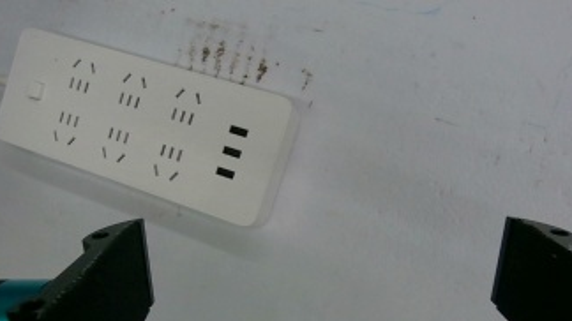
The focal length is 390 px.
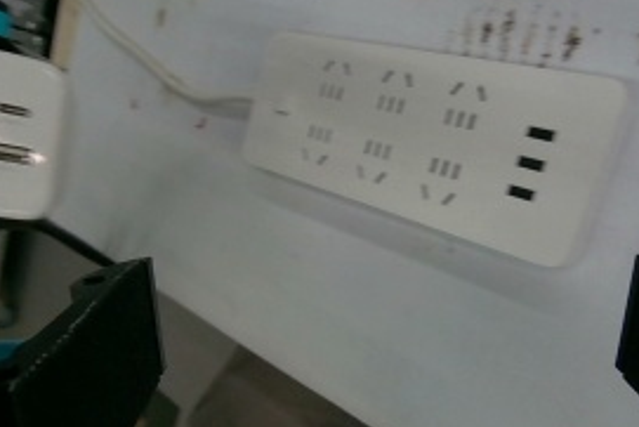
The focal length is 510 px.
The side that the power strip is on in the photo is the right.
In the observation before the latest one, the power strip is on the left.
